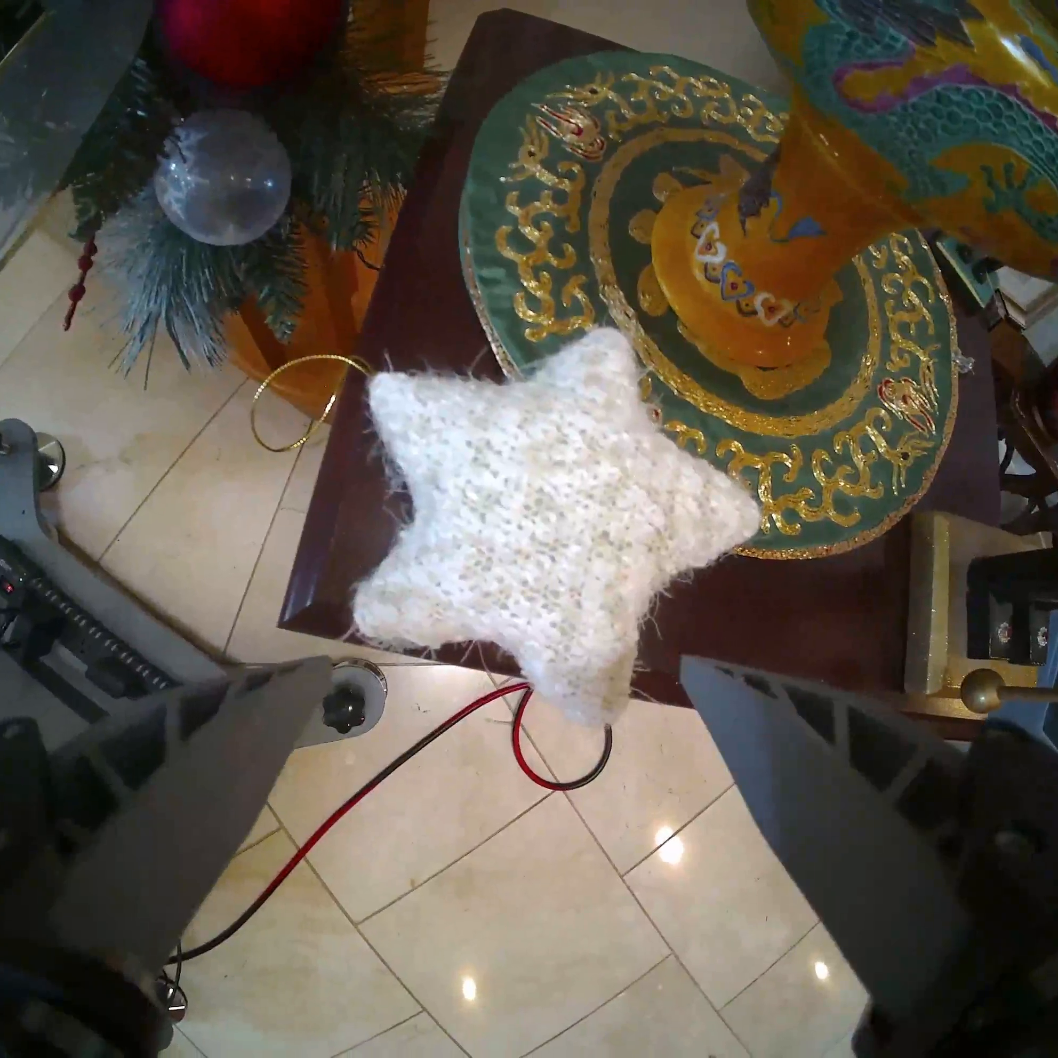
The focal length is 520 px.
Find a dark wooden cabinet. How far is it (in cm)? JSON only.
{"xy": [755, 614], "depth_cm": 19.5}
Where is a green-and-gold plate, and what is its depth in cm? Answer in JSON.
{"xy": [520, 243], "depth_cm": 19.4}
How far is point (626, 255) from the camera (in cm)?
20.4
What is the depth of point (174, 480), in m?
0.805
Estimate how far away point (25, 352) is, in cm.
78.2
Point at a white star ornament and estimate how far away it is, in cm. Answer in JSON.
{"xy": [541, 517], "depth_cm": 13.4}
